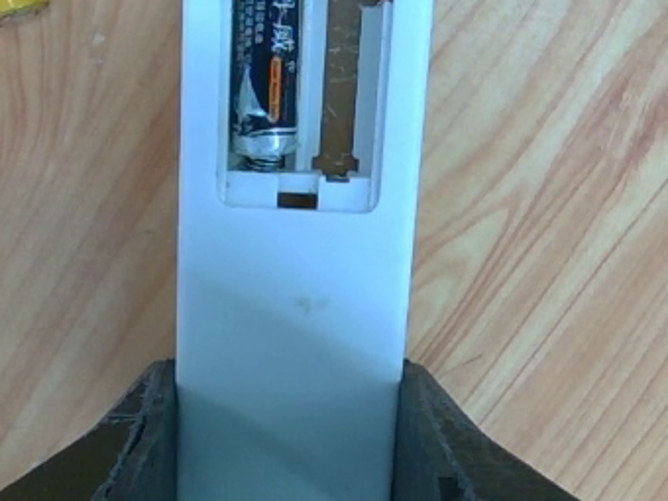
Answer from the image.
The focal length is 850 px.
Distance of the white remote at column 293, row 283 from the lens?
12.5 cm

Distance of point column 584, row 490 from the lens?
16.2 cm

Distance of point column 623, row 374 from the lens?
15.7 cm

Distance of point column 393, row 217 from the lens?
12.4 cm

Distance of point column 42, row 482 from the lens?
9.1 cm

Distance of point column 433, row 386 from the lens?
13.1 cm

